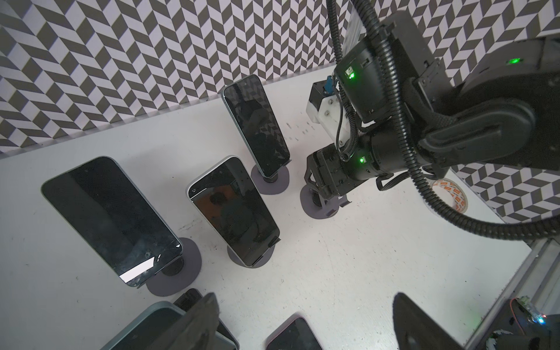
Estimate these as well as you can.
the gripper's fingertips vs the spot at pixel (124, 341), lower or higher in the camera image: Higher
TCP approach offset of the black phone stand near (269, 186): 0.32 meters
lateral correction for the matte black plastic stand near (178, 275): Left
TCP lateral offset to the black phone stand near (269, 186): Left by 0.06 meters
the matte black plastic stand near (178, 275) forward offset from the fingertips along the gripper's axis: 0.17 meters
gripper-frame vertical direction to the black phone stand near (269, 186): Down
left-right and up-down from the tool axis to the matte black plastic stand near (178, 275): Left by 0.20 meters; down by 0.17 meters
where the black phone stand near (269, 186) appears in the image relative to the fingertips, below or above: Above
